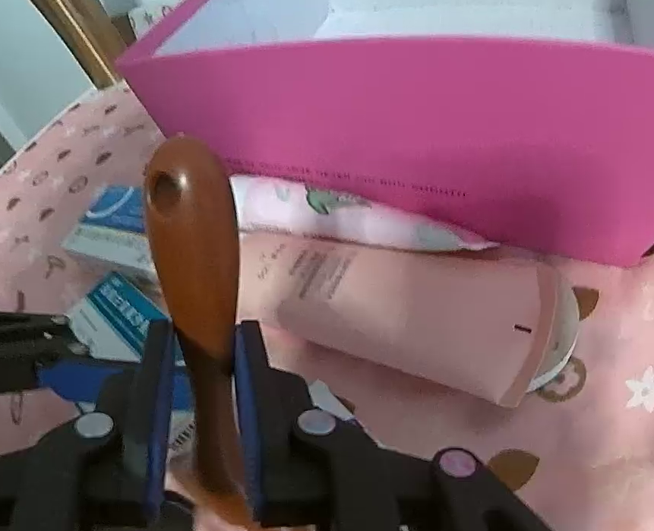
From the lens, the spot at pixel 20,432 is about 8.3 inches away.
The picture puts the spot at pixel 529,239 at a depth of 8.0 inches.
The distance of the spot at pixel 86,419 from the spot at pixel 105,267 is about 8.4 inches.
